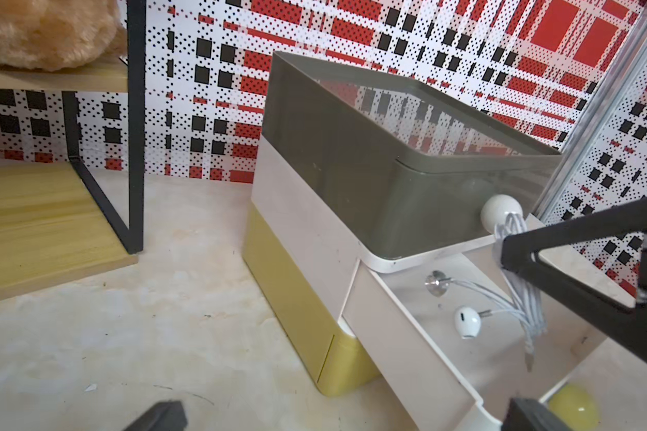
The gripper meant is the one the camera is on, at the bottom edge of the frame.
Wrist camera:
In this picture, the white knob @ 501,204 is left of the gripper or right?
Pretty sure it's right.
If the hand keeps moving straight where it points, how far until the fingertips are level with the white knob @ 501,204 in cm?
About 16.7 cm.
